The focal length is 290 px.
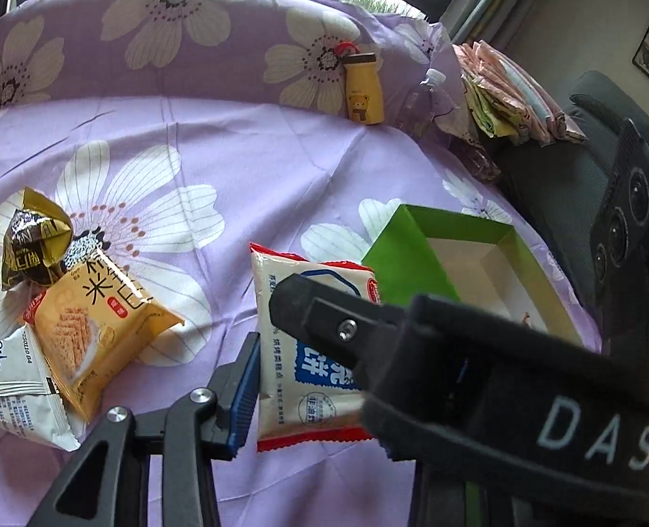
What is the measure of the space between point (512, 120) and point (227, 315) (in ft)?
2.629

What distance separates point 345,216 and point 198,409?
24.4 centimetres

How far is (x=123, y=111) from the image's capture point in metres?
0.261

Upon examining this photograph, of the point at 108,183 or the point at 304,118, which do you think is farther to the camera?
the point at 304,118

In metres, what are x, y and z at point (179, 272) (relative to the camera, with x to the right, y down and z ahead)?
(-0.099, 0.006, 0.182)

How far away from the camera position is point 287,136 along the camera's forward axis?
0.343 meters

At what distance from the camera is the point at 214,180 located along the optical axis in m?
0.250

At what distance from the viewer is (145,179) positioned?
21.8cm

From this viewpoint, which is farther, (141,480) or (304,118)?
(304,118)

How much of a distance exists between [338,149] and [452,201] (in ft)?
0.665

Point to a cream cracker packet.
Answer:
(306, 351)

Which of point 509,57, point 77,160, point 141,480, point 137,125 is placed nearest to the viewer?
point 141,480

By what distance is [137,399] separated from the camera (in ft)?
0.407

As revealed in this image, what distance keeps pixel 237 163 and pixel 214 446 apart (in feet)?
0.890

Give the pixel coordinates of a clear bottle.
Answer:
(426, 96)

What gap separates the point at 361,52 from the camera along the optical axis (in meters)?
0.438

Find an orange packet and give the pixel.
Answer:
(95, 333)

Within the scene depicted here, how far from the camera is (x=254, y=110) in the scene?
0.356 m

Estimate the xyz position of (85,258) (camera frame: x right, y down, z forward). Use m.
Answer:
(-0.143, -0.003, 0.131)

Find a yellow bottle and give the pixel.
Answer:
(365,86)

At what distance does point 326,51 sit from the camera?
0.421m
